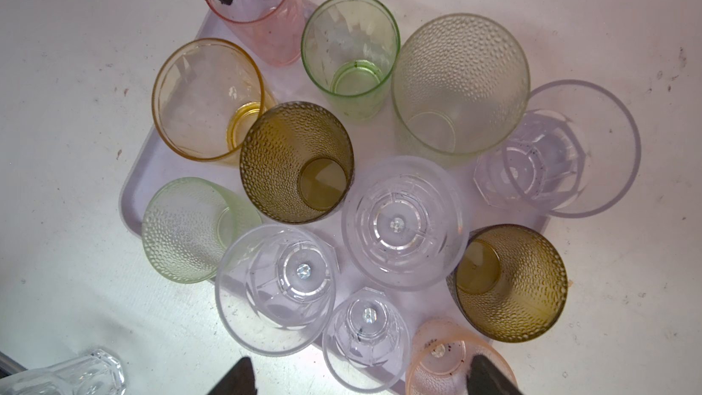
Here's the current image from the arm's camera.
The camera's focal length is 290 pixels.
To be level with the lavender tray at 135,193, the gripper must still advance 8 inches.
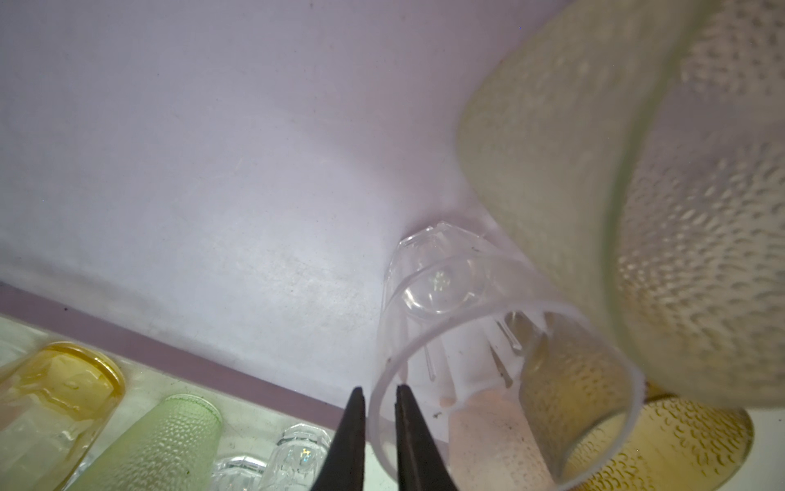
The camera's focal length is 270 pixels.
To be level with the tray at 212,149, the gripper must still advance 3 inches.
